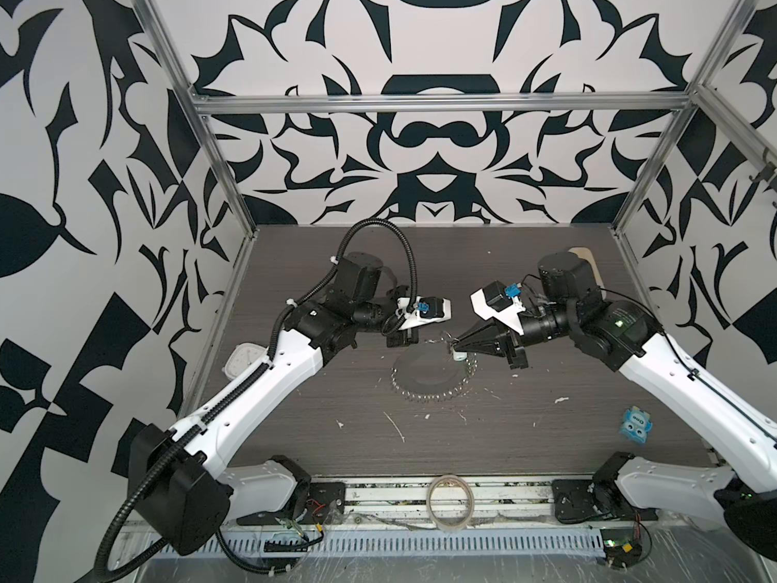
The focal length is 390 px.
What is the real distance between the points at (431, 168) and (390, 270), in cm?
59.9
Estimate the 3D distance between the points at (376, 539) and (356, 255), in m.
0.533
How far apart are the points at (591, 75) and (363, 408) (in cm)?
93.4
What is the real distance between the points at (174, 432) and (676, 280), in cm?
111.6
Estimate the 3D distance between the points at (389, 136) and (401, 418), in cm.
70.6
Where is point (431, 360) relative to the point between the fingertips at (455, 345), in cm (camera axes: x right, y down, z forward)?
-3.5, 2.8, 2.4
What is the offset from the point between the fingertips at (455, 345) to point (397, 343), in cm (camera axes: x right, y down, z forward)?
-9.1, 0.4, 3.7
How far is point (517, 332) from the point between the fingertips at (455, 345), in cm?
10.5
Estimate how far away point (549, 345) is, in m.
0.580
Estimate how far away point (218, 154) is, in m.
1.045
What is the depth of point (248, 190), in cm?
116.3
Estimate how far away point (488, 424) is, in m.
0.855
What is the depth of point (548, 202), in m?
1.212
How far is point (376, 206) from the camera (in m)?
1.210
